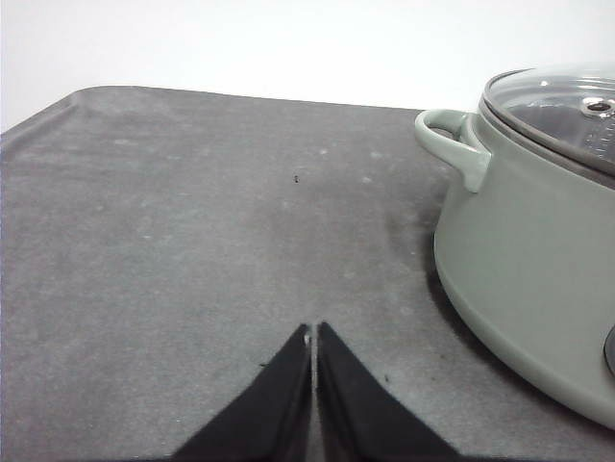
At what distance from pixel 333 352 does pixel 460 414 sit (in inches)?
7.11

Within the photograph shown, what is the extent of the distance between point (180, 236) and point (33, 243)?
0.109m

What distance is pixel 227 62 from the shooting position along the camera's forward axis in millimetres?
682

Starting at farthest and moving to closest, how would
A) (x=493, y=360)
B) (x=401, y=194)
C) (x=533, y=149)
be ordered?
(x=401, y=194), (x=493, y=360), (x=533, y=149)

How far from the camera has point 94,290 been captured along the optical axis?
0.995 ft

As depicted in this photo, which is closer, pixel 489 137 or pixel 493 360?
pixel 489 137

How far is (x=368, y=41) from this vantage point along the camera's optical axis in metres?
0.670

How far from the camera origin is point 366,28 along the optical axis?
659 millimetres

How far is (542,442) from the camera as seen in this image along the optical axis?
230 millimetres

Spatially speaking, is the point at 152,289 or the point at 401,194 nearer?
the point at 152,289

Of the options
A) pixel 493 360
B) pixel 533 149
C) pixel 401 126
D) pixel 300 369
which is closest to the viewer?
pixel 300 369

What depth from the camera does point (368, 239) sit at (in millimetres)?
384

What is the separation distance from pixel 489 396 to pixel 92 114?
58.5cm

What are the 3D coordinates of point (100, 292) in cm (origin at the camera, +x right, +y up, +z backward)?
(-15.1, -4.3, -30.3)

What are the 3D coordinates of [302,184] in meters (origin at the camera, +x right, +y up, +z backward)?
(-0.019, 0.049, -0.464)

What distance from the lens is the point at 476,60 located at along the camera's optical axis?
2.252ft

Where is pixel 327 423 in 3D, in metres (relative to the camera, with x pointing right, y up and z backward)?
(0.002, -0.041, -0.093)

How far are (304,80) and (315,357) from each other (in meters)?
0.642

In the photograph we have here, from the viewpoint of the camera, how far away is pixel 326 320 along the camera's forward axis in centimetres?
29.5

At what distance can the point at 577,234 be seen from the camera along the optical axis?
0.641ft

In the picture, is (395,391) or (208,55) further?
(208,55)

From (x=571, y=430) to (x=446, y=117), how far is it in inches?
7.81

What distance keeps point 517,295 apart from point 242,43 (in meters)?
0.585
